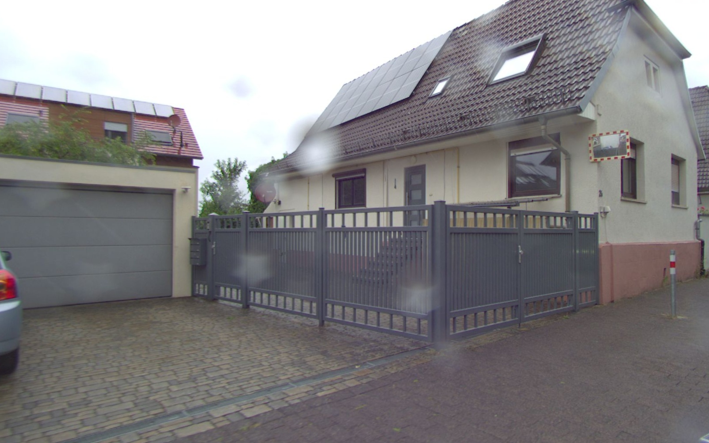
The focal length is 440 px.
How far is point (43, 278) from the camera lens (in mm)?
8001

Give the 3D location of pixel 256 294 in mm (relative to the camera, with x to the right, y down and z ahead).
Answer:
(-1733, 1248, 7826)

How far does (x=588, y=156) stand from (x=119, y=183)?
9150 millimetres

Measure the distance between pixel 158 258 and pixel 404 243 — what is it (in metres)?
5.99

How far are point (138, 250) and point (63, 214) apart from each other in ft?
4.72

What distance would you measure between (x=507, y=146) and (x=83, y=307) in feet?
30.1

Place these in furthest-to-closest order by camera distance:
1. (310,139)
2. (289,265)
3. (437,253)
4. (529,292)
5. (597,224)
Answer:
(310,139)
(597,224)
(289,265)
(529,292)
(437,253)

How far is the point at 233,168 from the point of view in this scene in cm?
2090

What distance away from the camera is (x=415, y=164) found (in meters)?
12.3

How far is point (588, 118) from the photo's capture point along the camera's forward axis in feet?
28.0

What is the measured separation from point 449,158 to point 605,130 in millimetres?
3936

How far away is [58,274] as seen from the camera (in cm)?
816

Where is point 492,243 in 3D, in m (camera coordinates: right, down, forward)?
(1.87, 0.29, 5.87)

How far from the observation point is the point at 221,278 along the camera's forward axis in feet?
28.3

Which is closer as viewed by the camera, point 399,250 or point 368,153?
point 399,250

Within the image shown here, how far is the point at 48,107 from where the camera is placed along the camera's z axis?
80.3 feet

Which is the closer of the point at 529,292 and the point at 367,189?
the point at 529,292

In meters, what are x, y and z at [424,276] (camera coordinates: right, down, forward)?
(0.86, 0.64, 5.33)

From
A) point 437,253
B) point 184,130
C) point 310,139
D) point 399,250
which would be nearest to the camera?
point 437,253

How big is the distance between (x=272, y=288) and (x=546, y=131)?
20.8 feet

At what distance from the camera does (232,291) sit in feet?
27.4

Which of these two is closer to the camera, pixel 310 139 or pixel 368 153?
pixel 368 153

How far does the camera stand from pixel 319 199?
53.9 feet
